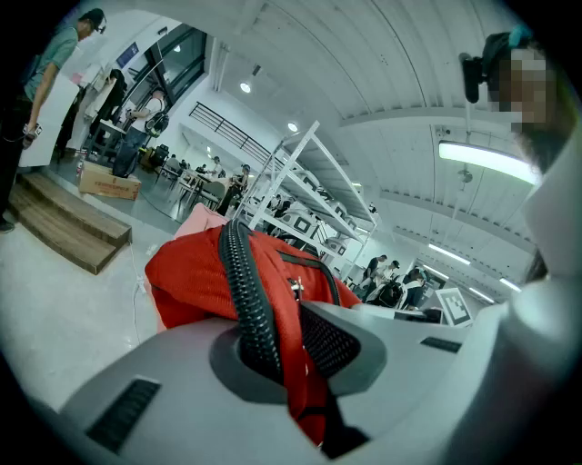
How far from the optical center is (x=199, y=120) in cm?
406.8

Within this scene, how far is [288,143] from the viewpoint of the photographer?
4.611 feet

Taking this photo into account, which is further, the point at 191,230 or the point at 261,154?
the point at 261,154

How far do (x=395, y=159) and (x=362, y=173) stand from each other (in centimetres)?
89.1

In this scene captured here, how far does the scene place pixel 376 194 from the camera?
2.955 m

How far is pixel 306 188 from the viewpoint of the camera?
3.992 feet

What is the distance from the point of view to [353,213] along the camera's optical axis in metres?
2.474

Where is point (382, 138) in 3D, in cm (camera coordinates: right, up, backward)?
(133.1, 136.2, -155.8)

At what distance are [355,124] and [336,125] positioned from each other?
1.228ft

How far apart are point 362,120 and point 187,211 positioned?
3190mm

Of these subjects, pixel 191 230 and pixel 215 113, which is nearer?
pixel 191 230

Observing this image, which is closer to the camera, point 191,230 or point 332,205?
point 191,230

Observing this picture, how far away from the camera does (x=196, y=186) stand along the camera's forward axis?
236.6 centimetres

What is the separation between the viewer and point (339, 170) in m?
1.353

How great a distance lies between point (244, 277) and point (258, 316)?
0.025 m

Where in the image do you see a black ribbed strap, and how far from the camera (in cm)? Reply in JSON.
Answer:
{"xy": [241, 282], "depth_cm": 7.9}

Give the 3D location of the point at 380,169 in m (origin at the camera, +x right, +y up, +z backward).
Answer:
(1.684, 1.177, -2.192)

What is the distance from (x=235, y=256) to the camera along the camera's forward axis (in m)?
0.090
